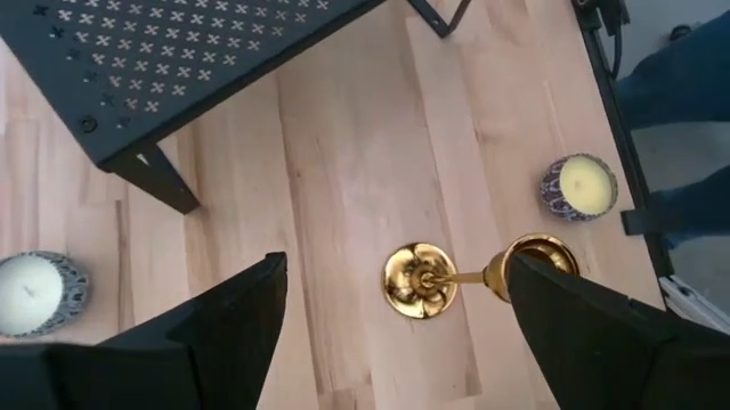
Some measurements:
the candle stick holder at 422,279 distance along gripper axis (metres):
0.187
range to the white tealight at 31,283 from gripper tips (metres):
0.298
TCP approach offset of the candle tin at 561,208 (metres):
0.218
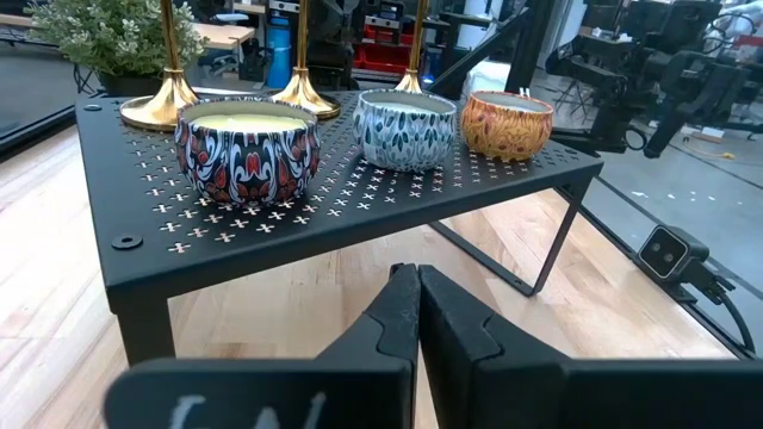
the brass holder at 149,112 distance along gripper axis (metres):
0.147
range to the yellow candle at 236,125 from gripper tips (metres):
0.102
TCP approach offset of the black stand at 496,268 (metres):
0.253
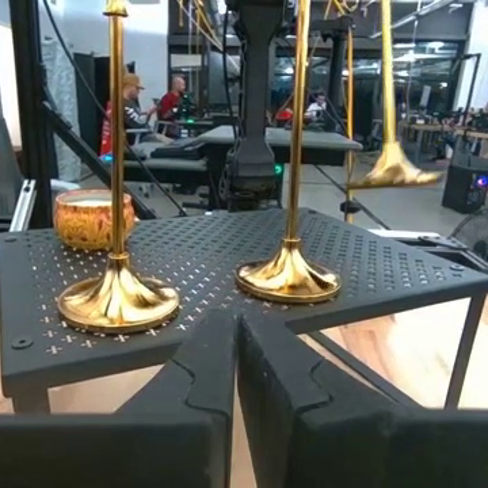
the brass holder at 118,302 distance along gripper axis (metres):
0.107
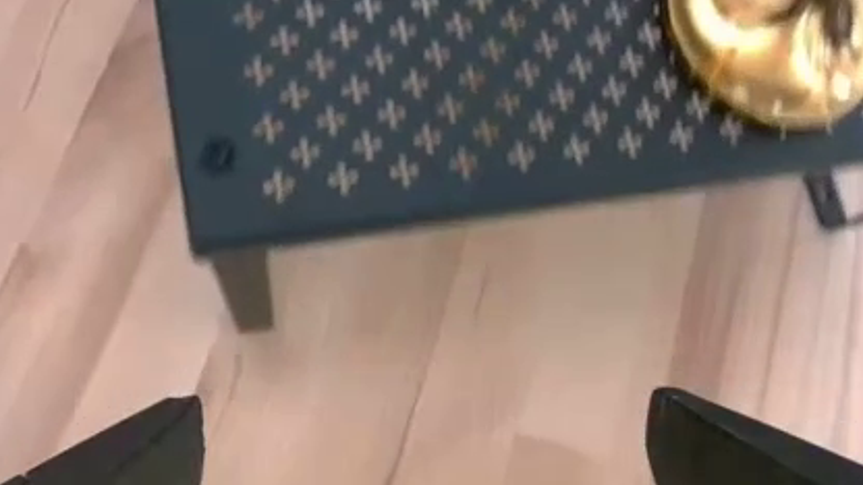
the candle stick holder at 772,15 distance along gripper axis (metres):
0.102
